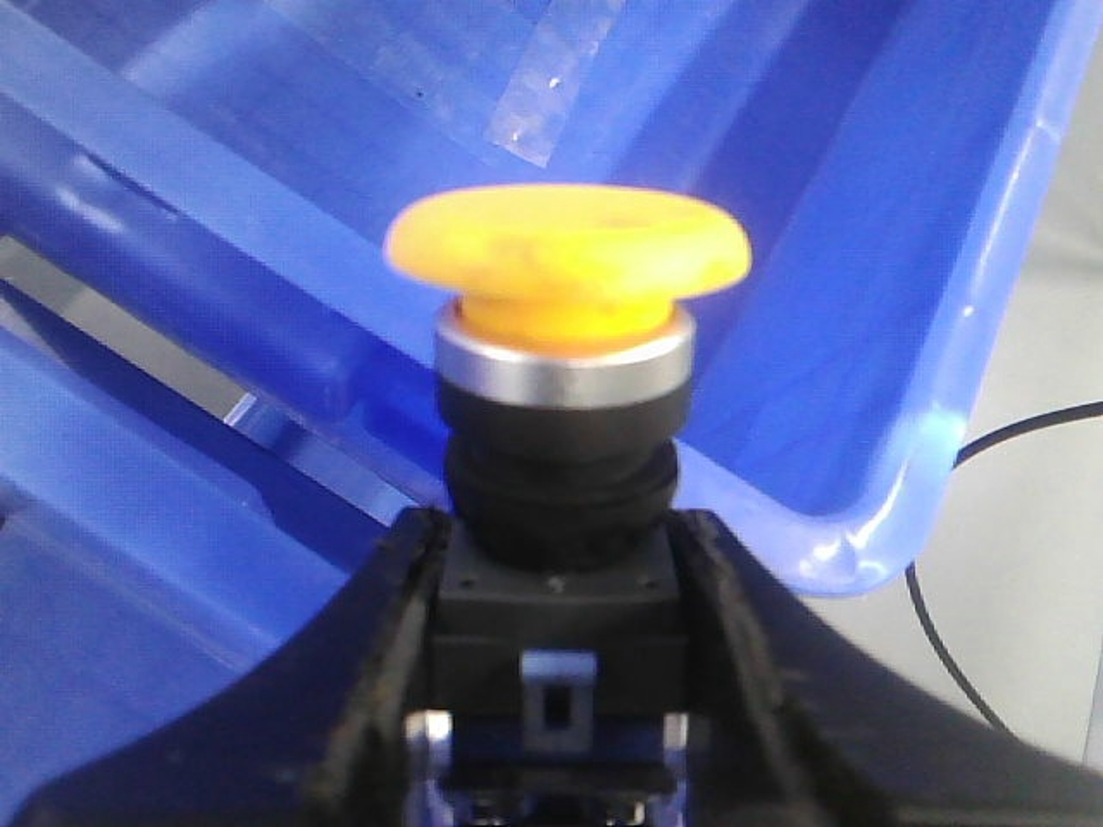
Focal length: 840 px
In real life, the yellow-capped button is about 1.6 inches long.
The yellow-capped button is at a depth of 3.5 inches.
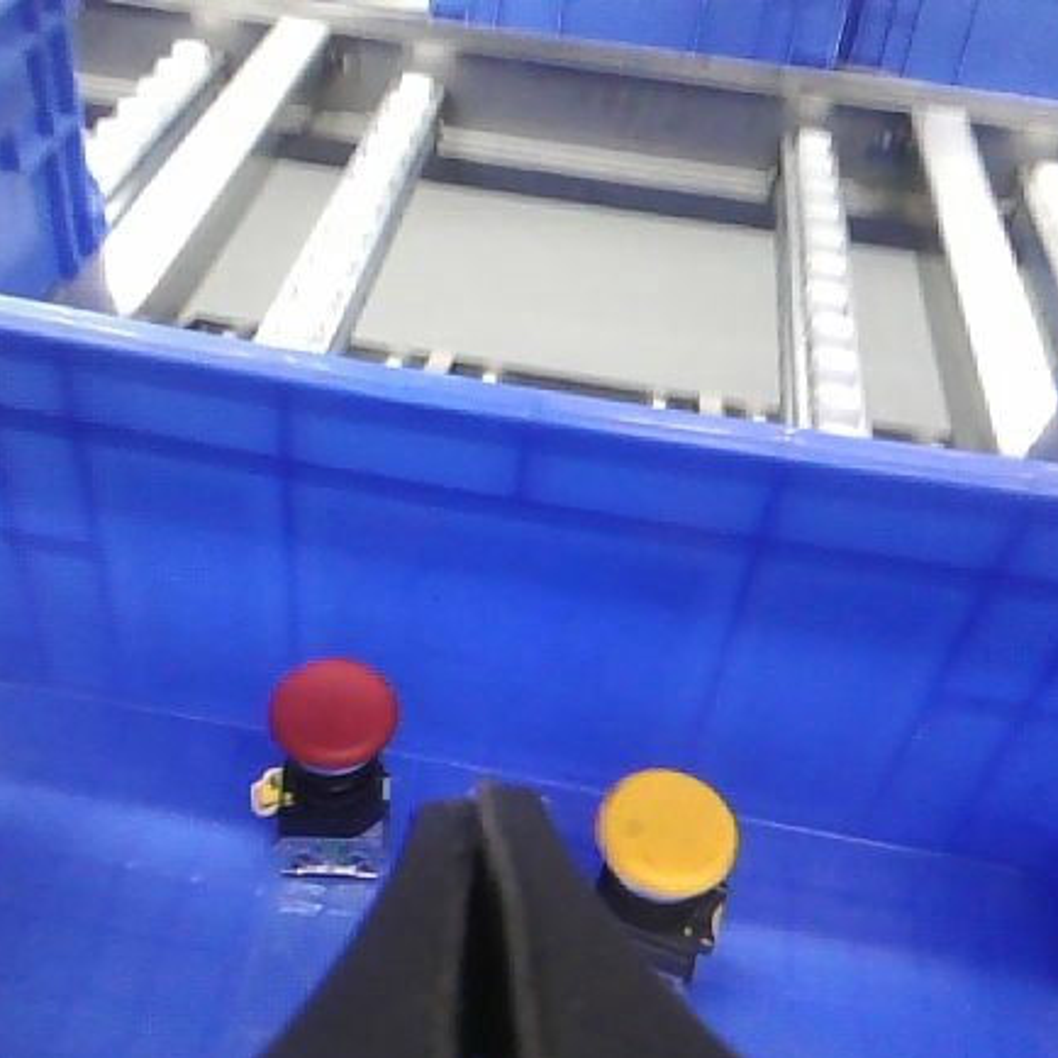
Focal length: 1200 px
The red-capped button at (330, 708) is at a depth of 13.9 inches.
